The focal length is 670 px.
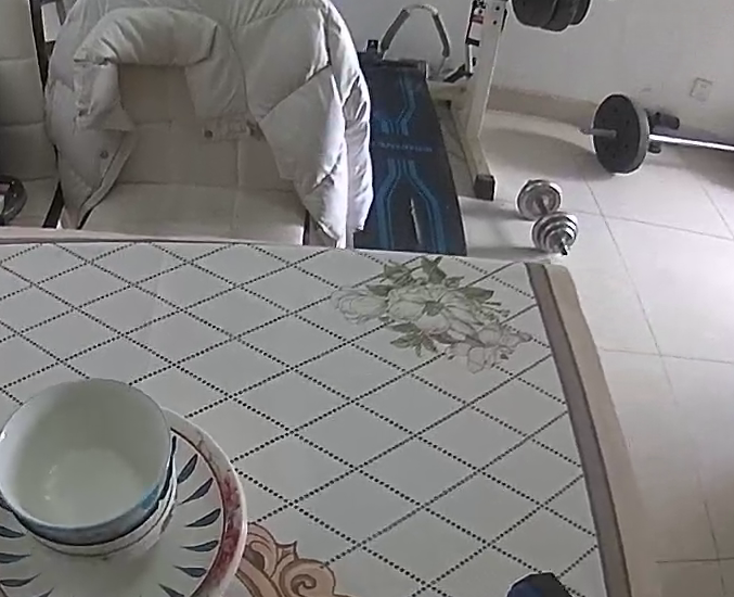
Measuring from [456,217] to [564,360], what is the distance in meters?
1.135

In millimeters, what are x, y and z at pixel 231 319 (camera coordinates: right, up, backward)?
(-127, -19, -619)

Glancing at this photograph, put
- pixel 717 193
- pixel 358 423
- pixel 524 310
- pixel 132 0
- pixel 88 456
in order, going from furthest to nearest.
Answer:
1. pixel 717 193
2. pixel 132 0
3. pixel 524 310
4. pixel 358 423
5. pixel 88 456

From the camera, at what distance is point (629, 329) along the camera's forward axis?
5.754ft

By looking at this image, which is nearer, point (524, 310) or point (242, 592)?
point (242, 592)

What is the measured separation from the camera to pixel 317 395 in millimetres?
572

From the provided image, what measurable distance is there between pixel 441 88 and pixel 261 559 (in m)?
2.023

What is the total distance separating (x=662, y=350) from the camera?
5.651 ft

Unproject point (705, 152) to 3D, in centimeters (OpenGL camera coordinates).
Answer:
(151.2, 66.8, -264.1)

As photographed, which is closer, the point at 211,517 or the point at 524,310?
the point at 211,517

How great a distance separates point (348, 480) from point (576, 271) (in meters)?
1.516

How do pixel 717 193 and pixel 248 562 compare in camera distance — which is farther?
pixel 717 193

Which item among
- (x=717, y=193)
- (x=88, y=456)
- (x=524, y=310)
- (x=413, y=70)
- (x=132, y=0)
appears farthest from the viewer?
(x=717, y=193)

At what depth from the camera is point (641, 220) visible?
2.144 meters

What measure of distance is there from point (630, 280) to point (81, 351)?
5.583ft

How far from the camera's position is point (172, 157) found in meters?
1.194

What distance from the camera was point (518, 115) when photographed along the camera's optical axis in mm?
2500

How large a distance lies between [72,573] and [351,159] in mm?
934

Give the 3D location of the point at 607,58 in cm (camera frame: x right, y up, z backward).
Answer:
(95.4, 92.7, -235.0)

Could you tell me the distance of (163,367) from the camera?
56.9 centimetres

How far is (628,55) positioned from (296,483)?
2400mm

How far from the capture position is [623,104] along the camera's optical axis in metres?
2.176

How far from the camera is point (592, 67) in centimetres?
238.2
